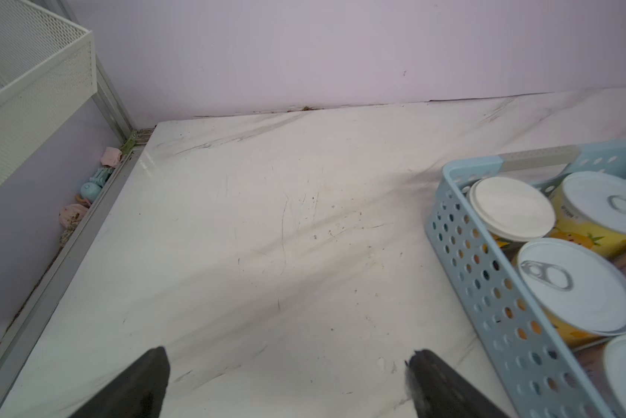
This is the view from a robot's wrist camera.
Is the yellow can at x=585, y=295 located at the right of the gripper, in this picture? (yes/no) yes
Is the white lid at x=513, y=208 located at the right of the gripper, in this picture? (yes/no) yes
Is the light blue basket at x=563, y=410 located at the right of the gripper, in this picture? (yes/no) yes
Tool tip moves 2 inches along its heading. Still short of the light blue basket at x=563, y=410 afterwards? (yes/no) no
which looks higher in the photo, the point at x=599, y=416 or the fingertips the fingertips
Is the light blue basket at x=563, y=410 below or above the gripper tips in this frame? below
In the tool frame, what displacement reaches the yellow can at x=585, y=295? 8.6 inches right; 1.7 inches down; 3.2 inches forward
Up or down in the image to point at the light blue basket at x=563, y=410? down
